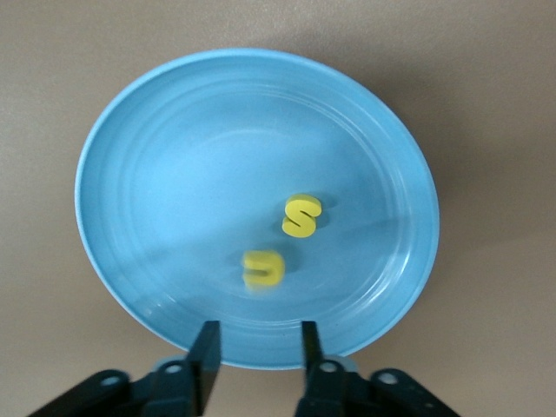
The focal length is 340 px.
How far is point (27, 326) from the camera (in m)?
0.272
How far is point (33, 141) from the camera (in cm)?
19.8
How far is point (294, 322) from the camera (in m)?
0.226
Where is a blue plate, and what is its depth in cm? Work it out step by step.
Location: (174, 156)
Opposite edges: (83, 150), (432, 266)
Span in the image = √((432 - 83)² + (266 - 150)²) = 368 px
Physical span ≈ 19.1 cm
Distance = focal length · physical span / span in the image = 340 · 19.1 / 368 = 17.6 cm
